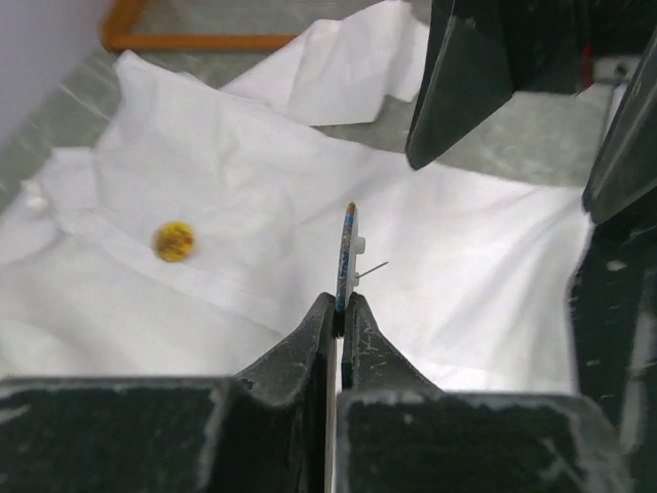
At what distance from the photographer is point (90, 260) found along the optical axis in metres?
0.497

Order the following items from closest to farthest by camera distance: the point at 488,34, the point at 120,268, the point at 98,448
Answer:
the point at 98,448
the point at 488,34
the point at 120,268

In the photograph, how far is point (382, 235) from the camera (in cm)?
45.2

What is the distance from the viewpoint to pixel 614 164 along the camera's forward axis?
0.423ft

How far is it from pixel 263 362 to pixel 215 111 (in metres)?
0.462

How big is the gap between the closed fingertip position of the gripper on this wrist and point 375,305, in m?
0.275

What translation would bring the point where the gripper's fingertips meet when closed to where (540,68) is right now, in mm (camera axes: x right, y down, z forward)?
(99, -107, 61)

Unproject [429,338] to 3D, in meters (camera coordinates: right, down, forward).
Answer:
(0.091, 0.083, 0.392)

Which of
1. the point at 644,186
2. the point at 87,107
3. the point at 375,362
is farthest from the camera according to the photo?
the point at 87,107

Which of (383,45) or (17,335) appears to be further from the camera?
(383,45)

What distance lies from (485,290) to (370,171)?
18.5 cm

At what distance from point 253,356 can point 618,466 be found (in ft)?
1.310

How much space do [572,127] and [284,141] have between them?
1.099 ft

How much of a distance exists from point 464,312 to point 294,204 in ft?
0.705

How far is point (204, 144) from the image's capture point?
19.83 inches

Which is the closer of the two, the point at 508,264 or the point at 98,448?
the point at 98,448

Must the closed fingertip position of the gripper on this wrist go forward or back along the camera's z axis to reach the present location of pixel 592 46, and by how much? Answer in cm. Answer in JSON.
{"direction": "forward", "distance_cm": 4.3}

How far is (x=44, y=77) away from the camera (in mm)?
633

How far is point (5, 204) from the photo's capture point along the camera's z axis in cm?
55.6

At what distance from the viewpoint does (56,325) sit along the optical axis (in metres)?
0.462

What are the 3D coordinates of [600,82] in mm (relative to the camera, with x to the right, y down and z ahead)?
(129, -78, 199)

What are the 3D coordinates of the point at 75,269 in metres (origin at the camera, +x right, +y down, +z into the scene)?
(-0.270, 0.025, 0.495)

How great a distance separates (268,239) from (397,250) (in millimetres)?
137

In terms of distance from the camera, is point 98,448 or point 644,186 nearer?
point 98,448

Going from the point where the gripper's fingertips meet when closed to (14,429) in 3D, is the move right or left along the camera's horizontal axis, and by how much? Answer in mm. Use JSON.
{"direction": "left", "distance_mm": 29}

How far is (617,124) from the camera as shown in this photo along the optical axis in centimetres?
12.9

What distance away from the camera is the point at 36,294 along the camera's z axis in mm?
482
